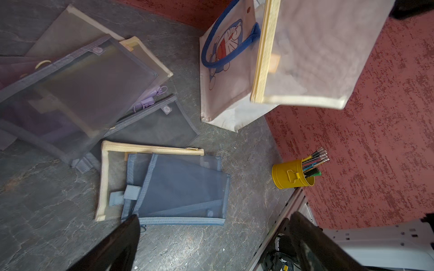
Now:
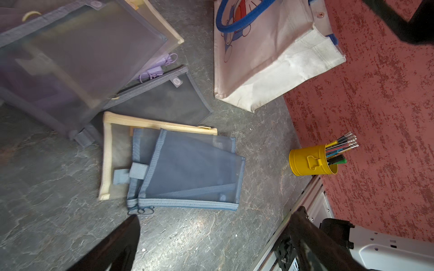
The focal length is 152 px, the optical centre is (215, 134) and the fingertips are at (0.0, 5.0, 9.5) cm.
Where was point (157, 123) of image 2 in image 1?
[149, 148]
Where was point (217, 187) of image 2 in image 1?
[204, 203]
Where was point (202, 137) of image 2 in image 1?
[190, 158]
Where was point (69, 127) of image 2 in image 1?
[72, 156]
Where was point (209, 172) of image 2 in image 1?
[197, 189]
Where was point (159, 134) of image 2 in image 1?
[151, 158]
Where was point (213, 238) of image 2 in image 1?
[202, 253]
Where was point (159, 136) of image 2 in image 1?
[150, 160]
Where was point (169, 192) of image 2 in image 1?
[160, 211]
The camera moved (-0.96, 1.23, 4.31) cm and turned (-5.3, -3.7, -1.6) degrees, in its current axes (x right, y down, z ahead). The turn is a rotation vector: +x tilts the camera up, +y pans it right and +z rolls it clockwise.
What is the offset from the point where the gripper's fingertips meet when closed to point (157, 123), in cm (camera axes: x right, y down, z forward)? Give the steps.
In image 1: (149, 148)
Lens distortion: small
With the camera's turn undone = (149, 148) rotated by (5.3, 3.7, 1.6) degrees = (160, 132)
Disparity in y = 132 - 123 = 9 px, too small to triangulate
Depth by eye ≈ 27.6 cm
Right of the camera ≈ -10.5 cm
Down from the camera ≈ -1.8 cm
Offset = (right, down, depth) - fingertips = (-10.5, -1.8, 27.6) - (0.0, 5.0, 9.5) = (-10.5, -6.8, 18.1) cm
Between the fingers? no
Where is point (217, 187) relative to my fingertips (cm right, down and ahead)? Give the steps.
In image 1: (204, 203)
Lens distortion: small
With the camera's turn undone = (204, 203) rotated by (5.3, 3.7, 1.6) degrees = (212, 186)
Disparity in x = 212 - 217 = -5 px, too small to triangulate
Depth by eye ≈ 32.0 cm
Right of the camera ≈ 0.4 cm
Down from the camera ≈ 10.4 cm
Offset = (right, down, depth) - fingertips = (0.4, 10.4, 32.0) - (0.0, 5.0, 9.5) = (0.4, 5.4, 22.5) cm
Between the fingers? no
